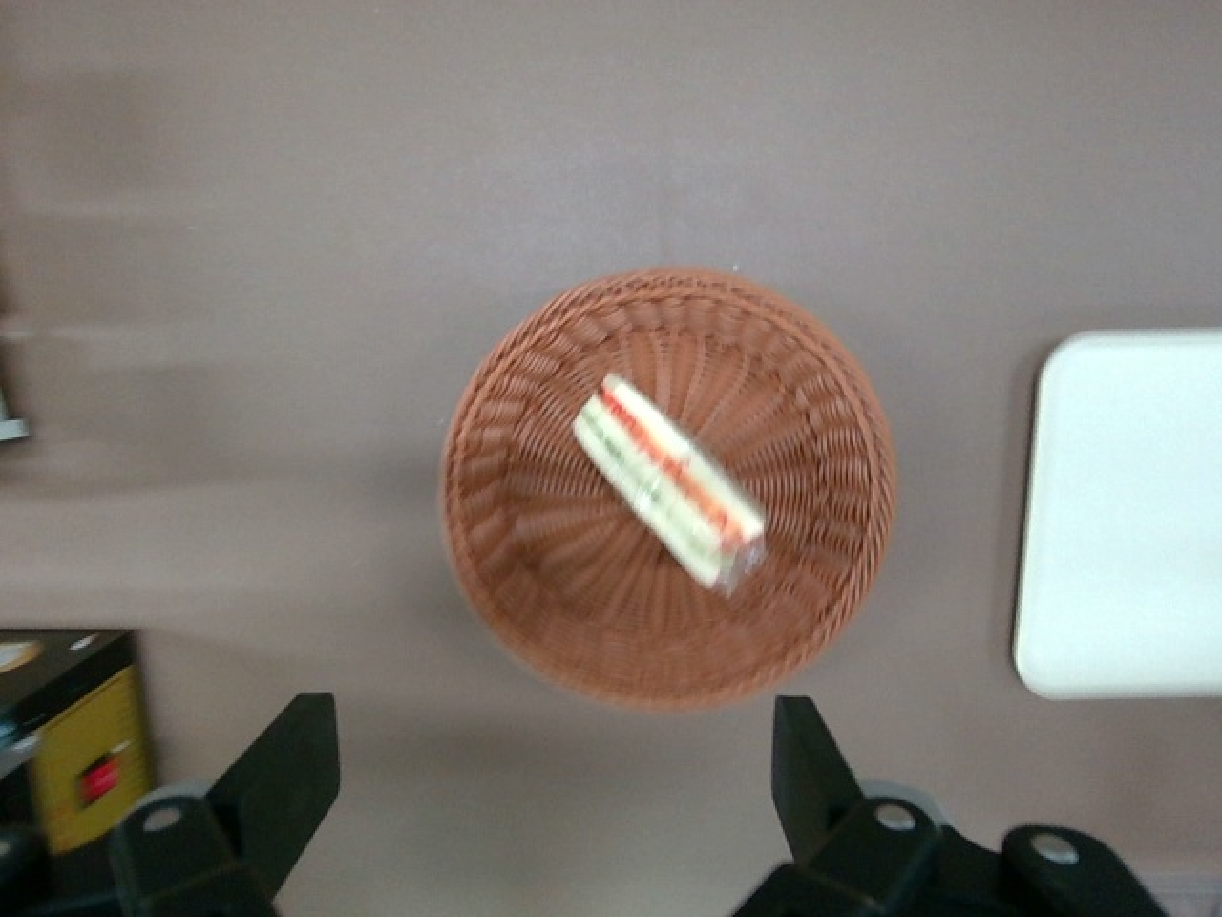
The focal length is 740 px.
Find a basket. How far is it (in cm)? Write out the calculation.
Pixel: (518, 554)
Edge pixels: (442, 489), (894, 489)
Size in the image = 894 - 442 = 452 px
Real size ≈ 28.9 cm
Distance = focal length · real size / size in the image = 740 · 28.9 / 452 = 47.3 cm
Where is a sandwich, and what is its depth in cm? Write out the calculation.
Pixel: (671, 482)
Edge pixels: (586, 402), (751, 567)
Size in the image = √((751 - 586)² + (567 - 402)²) = 233 px
Real size ≈ 14.9 cm
Distance = focal length · real size / size in the image = 740 · 14.9 / 233 = 47.3 cm
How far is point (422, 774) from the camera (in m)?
0.575
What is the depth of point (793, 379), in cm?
49.0
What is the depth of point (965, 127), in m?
0.483
